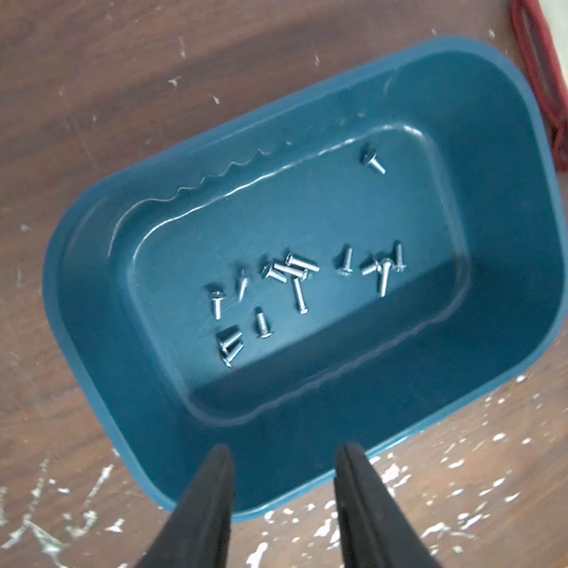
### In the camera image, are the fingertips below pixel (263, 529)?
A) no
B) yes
A

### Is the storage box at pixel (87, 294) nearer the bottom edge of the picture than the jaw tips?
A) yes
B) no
B

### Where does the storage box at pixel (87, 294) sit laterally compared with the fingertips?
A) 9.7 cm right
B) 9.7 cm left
B

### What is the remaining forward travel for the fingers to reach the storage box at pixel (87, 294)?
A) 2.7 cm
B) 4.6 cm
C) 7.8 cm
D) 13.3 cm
C

